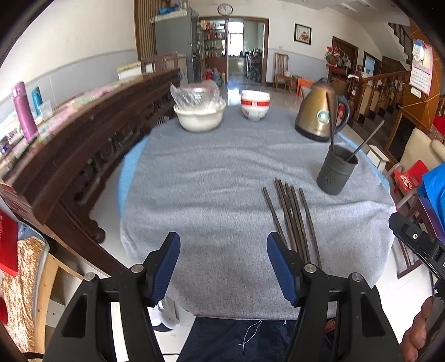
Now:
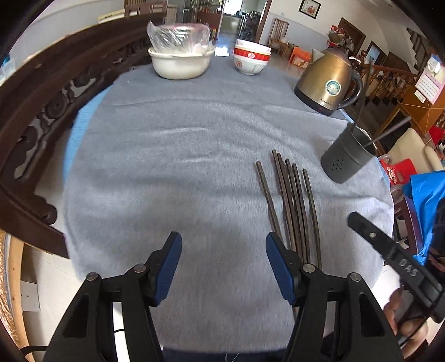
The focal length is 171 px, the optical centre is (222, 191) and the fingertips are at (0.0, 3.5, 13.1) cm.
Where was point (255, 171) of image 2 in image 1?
[263, 194]
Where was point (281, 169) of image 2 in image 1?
[282, 190]
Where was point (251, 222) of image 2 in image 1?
[261, 227]
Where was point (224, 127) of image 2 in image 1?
[239, 166]
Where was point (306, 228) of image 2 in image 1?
[304, 232]
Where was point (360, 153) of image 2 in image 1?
[342, 165]
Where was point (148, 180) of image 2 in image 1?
[188, 204]
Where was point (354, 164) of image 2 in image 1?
[340, 176]
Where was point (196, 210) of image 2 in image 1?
[222, 221]
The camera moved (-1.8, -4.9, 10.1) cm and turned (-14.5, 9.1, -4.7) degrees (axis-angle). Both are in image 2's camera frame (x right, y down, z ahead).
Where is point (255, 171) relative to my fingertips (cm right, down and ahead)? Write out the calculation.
Same point in image 1: (263, 194)
Lens distortion: small
Without the rotation = (263, 194) rotated by (14.5, -9.1, 4.7) degrees = (237, 153)
Disparity in x = 237 - 255 = -18 px
Pixels from centre = 237 - 222 = 15 px
Depth = (focal length · move right - pixels from centre · move ahead) / disparity = (171 · (-1.8) - 15 · 10.1) / (-18) = (-307.8 - 151.5) / (-18) = -459.3 / (-18) = 25.5 cm
Right of the camera ≈ 5.2 cm
Down from the camera ≈ -3.1 cm
Offset = (right, down, depth) - fingertips = (5.2, -3.1, 25.5) - (0.0, 3.5, 13.1) = (5.2, -6.6, 12.4) cm
Is that point where the fingertips would close? no
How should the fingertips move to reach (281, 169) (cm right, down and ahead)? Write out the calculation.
Same point in image 1: (282, 190)
Lens distortion: small
Without the rotation = (282, 190) rotated by (14.5, -9.1, 4.7) degrees = (256, 151)
Disparity in x = 256 - 281 = -25 px
Pixels from centre = 256 - 222 = 34 px
Depth = (focal length · move right - pixels from centre · move ahead) / disparity = (171 · (-1.8) - 34 · 10.1) / (-25) = (-307.8 - 343.4) / (-25) = -651.2 / (-25) = 26.0 cm
Right of the camera ≈ 9.5 cm
Down from the camera ≈ -3.5 cm
Offset = (right, down, depth) - fingertips = (9.5, -3.5, 26.0) - (0.0, 3.5, 13.1) = (9.5, -7.0, 12.9) cm
Is that point where the fingertips would close? no
